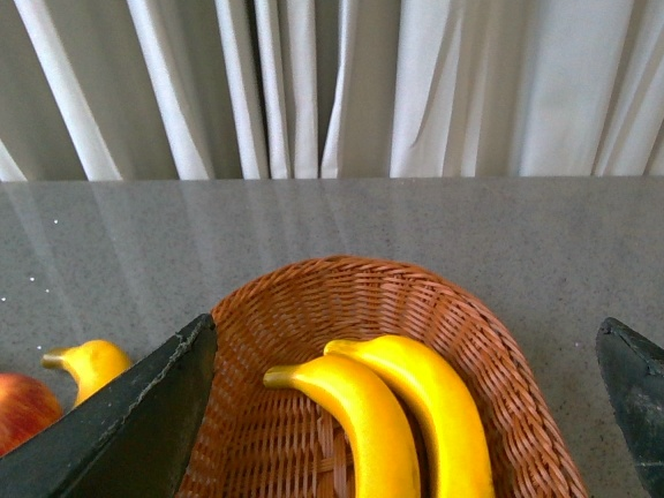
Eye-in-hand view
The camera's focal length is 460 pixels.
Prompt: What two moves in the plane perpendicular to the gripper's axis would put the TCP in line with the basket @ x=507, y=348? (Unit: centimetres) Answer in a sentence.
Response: Move 8.6 cm to the right and 15.9 cm down.

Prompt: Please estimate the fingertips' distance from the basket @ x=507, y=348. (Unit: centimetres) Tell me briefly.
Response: My estimate: 23.7 cm.

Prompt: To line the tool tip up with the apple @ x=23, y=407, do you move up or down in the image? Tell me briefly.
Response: Down in the wrist-cam view.

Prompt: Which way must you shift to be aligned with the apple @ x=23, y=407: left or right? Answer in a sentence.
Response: That's left.

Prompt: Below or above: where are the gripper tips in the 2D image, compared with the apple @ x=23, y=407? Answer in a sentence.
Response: In the 2D image, the gripper tips are above the apple @ x=23, y=407.

